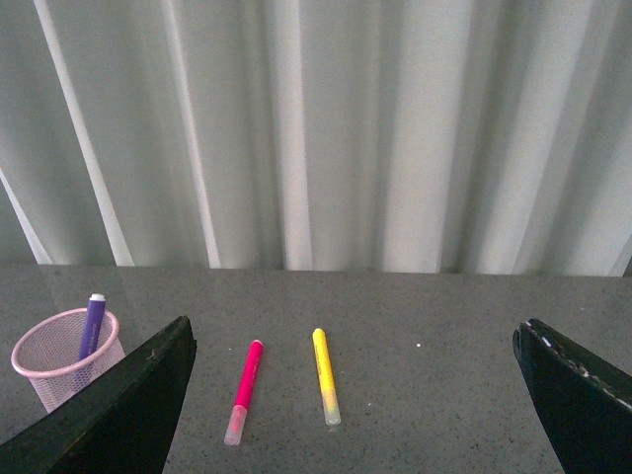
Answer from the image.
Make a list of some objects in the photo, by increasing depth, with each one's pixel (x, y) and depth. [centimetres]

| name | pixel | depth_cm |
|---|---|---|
| pink marker | [233, 434] | 37.9 |
| pink mesh cup | [46, 355] | 38.0 |
| purple marker | [96, 305] | 38.4 |
| yellow marker | [326, 378] | 43.6 |

